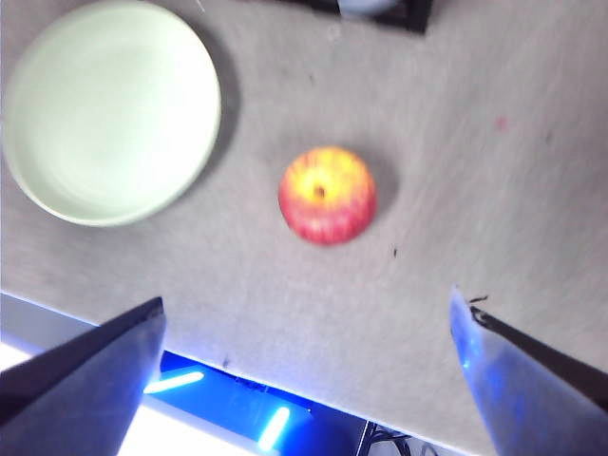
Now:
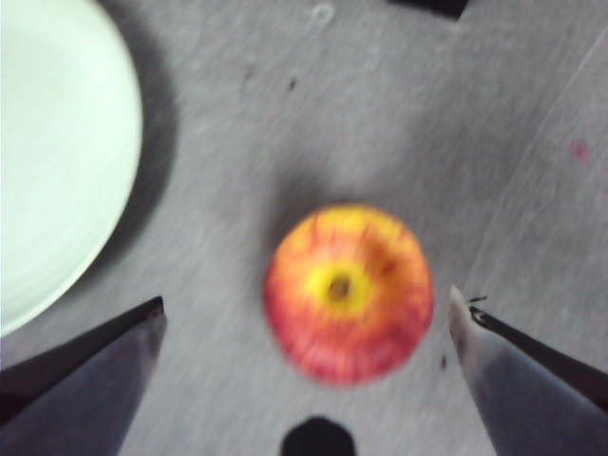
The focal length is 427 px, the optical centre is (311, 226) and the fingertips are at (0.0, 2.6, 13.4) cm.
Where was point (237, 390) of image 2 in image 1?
[268, 259]
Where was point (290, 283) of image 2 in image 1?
[290, 185]
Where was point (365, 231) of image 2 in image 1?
[333, 158]
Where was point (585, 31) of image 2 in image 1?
[513, 40]
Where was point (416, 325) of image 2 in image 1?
[358, 208]
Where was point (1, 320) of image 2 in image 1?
[134, 209]
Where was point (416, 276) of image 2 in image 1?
[361, 183]
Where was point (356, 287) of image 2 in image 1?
[327, 188]
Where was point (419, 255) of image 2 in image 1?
[363, 170]
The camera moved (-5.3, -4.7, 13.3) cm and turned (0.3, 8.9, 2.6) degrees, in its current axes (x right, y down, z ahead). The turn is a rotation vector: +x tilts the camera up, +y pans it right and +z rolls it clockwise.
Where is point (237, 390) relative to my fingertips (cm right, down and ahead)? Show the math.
Same point in image 1: (268, 259)
Lens distortion: small
Corrected for the turn = (268, 259) rotated by (-0.3, -8.9, -2.6) degrees = (201, 266)
Parallax in y = 266 − 390 = -124 px
Pixels from centre = 266 − 226 = 40 px
Depth = (focal length × move down − pixels from centre × move ahead) ÷ parallax = (427 × (-4.7) − 40 × 13.3) ÷ (-124) = (-2006.9 − 532) ÷ (-124) = -2538.9 ÷ (-124) = 20.5 cm
Right of the camera = (x − centre x) × depth ÷ focal length = (237 − 311) × 20.5 ÷ 427 = -3.6 cm
Down from the camera = (y − centre y) × depth ÷ focal length = (390 − 226) × 20.5 ÷ 427 = 7.9 cm
From the fingertips = (right, down, depth) − fingertips = (-3.6, 7.9, 20.5) − (0.0, 2.6, 13.4) = (-3.6, 5.3, 7.1) cm
Is that point where the fingertips would close? no
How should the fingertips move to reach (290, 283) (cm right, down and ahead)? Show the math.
Same point in image 1: (290, 185)
Lens distortion: small
Corrected for the turn = (290, 185) rotated by (-0.3, -8.9, -2.6) degrees = (221, 189)
Parallax in y = 189 − 283 = -94 px
Pixels from centre = 189 − 226 = -37 px
Depth = (focal length × move down − pixels from centre × move ahead) ÷ parallax = (427 × (-4.7) − (-37) × 13.3) ÷ (-94) = (-2006.9 − (-492.1)) ÷ (-94) = -1514.8 ÷ (-94) = 16.1 cm
Right of the camera = (x − centre x) × depth ÷ focal length = (290 − 311) × 16.1 ÷ 427 = -0.8 cm
Down from the camera = (y − centre y) × depth ÷ focal length = (283 − 226) × 16.1 ÷ 427 = 2.1 cm
From the fingertips = (right, down, depth) − fingertips = (-0.8, 2.1, 16.1) − (0.0, 2.6, 13.4) = (-0.8, -0.5, 2.7) cm
Is that point where the fingertips would close? no
